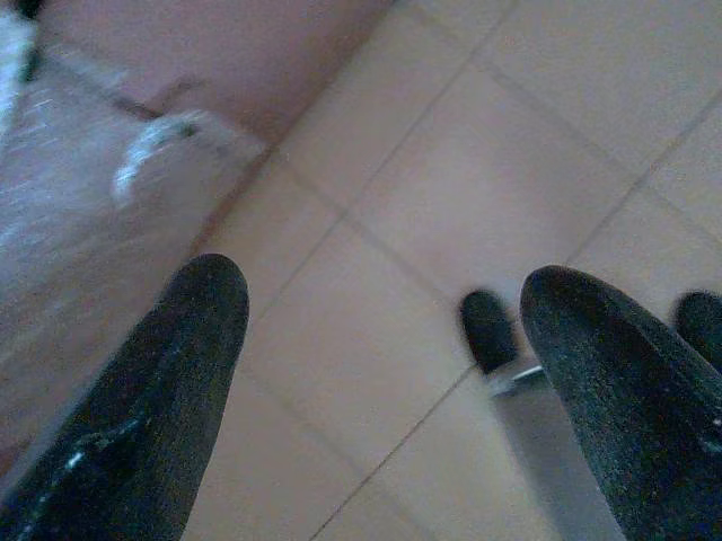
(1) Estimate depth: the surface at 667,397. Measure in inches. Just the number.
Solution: 2.4
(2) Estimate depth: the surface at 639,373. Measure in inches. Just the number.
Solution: 2.6
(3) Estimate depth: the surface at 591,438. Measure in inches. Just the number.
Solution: 3.1
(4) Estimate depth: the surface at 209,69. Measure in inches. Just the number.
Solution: 17.9
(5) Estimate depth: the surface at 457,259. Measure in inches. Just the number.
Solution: 26.5
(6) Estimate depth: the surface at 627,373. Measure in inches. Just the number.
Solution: 2.7
